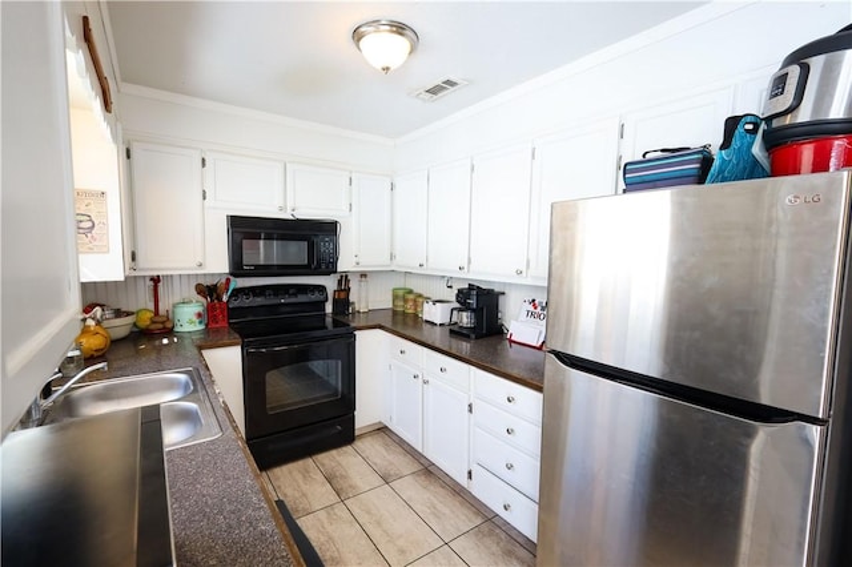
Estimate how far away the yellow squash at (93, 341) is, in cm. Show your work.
Edges: (91, 319), (91, 358)
True span ≈ 19.9 cm
Apparent span = 358 − 319 = 39 px
Focal length ≈ 380 px
Distance = focal length × true span / apparent span = 380 × 19.9 / 39 = 193.9 cm
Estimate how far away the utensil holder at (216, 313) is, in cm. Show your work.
Edges: (217, 301), (217, 328)
True span ≈ 19.4 cm
Apparent span = 328 − 301 = 27 px
Distance = focal length × true span / apparent span = 380 × 19.4 / 27 = 273.0 cm
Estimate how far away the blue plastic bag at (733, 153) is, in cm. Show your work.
Edges: (737, 115), (737, 181)
True span ≈ 20.7 cm
Apparent span = 181 − 115 = 66 px
Distance = focal length × true span / apparent span = 380 × 20.7 / 66 = 119.2 cm
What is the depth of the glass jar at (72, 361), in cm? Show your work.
Edges: (81, 350), (62, 375)
True span ≈ 13.9 cm
Apparent span = √((81 − 62)² + (375 − 350)²) = 31 px
Distance = focal length × true span / apparent span = 380 × 13.9 / 31 = 170.4 cm
